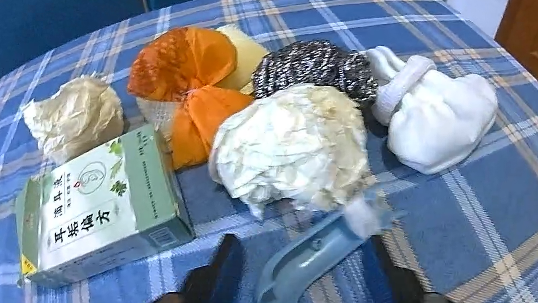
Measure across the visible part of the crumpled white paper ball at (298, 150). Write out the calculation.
Actual size: about 6.3 cm
Opposite edges: (210, 154), (366, 148)
Apparent size = sqrt((366 - 210)^2 + (154 - 148)^2) = 156 px
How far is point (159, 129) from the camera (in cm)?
13.8
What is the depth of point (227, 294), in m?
0.095
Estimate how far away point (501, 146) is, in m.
0.165
